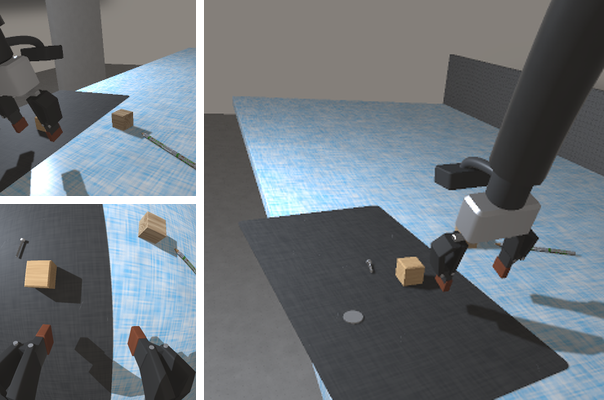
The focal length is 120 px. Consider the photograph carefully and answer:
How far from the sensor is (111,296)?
0.500 ft

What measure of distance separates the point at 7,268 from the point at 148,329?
22.6 cm

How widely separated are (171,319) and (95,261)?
5.84 inches

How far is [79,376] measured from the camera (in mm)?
155

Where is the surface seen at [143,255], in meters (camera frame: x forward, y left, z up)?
(0.155, -0.066, 0.066)

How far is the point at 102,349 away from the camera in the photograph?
6.14 inches

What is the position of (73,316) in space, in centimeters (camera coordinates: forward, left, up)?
(14.8, 3.1, -1.9)

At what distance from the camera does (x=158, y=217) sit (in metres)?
0.123

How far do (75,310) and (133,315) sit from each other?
0.256 ft

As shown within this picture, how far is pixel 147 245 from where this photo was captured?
0.509 feet

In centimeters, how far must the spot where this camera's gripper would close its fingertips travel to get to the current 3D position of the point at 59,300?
6.2

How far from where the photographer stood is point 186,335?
6.94 inches

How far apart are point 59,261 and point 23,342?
126mm

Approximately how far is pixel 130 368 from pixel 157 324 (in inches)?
3.19

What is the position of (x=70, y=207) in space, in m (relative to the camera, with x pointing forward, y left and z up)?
(0.137, 0.038, 0.144)

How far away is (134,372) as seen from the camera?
167mm

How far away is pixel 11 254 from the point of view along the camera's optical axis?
0.131 metres

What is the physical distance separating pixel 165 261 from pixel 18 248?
0.219 meters

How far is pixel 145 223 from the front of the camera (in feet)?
0.419
